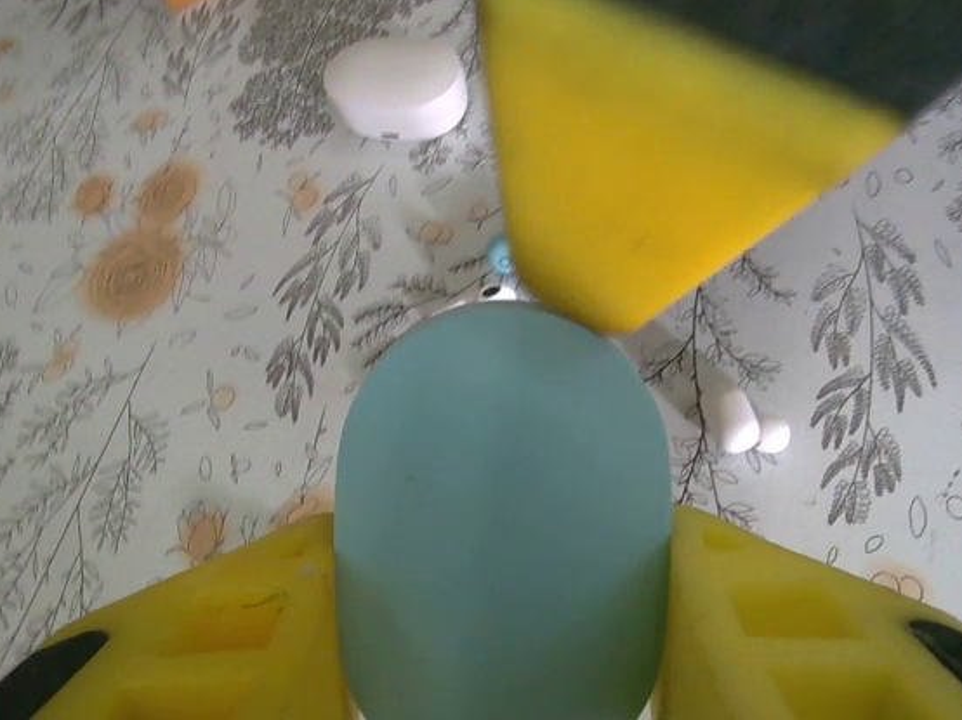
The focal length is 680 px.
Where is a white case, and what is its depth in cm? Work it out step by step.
Location: (395, 85)
Opposite edges: (325, 89), (466, 89)
Size in the image = 466 - 325 = 141 px
True size ≈ 5.8 cm
Depth = focal length × true size / size in the image = 680 × 5.8 / 141 = 28.0 cm
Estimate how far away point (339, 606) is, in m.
0.077
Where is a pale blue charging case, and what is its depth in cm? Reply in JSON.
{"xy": [500, 514], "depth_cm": 7.2}
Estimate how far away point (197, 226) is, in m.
0.288
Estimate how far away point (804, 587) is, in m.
0.068
